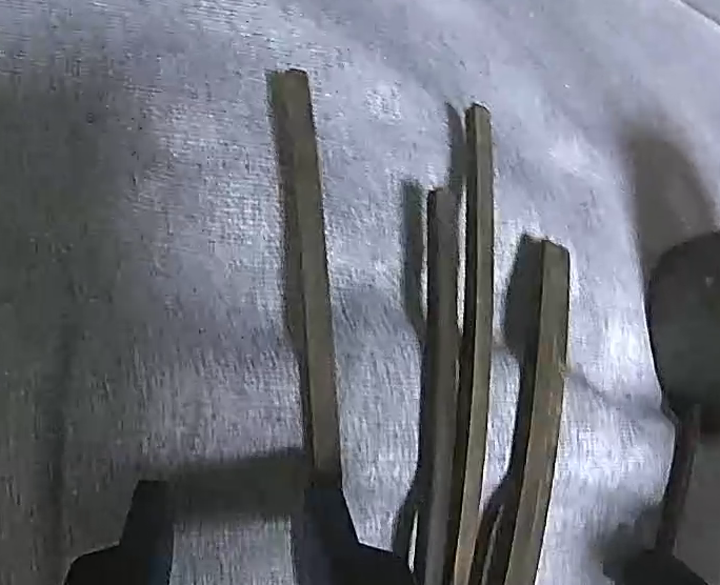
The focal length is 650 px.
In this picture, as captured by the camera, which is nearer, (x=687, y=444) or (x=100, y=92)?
(x=100, y=92)

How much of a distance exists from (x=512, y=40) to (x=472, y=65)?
0.030 m

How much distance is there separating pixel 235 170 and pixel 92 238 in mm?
38

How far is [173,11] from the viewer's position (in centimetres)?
14.9

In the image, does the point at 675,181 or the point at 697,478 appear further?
the point at 675,181

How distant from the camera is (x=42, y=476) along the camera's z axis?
0.109 m

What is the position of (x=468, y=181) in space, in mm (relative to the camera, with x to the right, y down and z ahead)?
(32, -31, 181)

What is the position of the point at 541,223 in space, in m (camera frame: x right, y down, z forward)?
(0.057, -0.021, 0.195)

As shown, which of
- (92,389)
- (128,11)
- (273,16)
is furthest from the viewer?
(273,16)

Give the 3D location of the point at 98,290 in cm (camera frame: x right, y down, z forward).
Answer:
(-5.3, -0.1, 12.3)

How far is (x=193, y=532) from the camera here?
0.122 meters

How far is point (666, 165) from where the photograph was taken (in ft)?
0.825

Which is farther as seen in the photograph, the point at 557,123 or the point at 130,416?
the point at 557,123

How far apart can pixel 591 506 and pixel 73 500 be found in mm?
146

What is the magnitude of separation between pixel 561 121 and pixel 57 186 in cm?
16.9

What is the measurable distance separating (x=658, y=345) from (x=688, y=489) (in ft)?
0.178

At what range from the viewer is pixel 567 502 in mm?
174

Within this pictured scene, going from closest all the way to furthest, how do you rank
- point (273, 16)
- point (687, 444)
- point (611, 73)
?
point (273, 16) → point (687, 444) → point (611, 73)

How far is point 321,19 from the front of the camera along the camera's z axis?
6.78 inches

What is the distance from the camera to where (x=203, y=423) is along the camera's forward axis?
0.128m

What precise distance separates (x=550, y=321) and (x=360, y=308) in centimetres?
6.0

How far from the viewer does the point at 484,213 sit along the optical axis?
0.579 feet

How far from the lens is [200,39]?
0.151 metres
